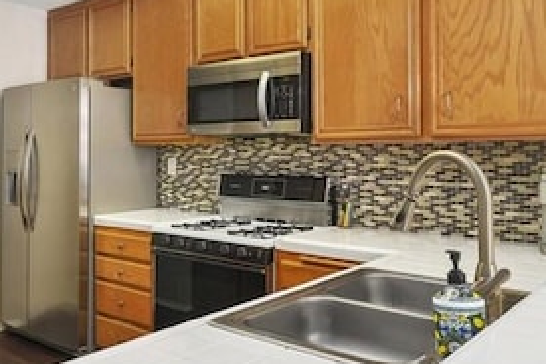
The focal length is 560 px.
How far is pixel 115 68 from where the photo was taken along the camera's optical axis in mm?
3650

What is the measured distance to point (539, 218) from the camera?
8.64 feet

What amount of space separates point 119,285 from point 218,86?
1326 mm

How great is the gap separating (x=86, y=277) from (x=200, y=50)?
1568mm

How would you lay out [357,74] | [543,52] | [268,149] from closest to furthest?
[543,52] < [357,74] < [268,149]

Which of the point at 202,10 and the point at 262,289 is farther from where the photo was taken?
the point at 202,10

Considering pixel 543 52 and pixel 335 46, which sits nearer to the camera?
pixel 543 52

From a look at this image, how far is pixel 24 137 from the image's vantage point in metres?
3.59

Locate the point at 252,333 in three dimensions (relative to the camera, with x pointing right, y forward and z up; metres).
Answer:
(-0.06, 1.24, -0.32)

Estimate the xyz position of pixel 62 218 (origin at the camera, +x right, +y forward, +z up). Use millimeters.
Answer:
(-1359, 3401, -235)

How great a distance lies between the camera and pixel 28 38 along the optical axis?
3936 mm

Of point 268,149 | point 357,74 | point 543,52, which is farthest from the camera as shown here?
point 268,149

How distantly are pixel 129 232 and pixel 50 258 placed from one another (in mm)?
683

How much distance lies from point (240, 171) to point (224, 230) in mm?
662

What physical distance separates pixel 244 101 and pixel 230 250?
85 centimetres

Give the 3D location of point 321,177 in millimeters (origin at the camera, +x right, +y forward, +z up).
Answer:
(238, 3170, 35)

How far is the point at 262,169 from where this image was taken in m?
3.46

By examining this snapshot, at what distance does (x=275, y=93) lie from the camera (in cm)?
296

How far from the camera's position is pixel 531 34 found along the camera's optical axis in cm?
235

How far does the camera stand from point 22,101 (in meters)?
3.60

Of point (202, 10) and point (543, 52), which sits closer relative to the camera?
point (543, 52)

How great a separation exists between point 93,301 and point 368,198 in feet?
5.80

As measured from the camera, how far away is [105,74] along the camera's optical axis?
371cm
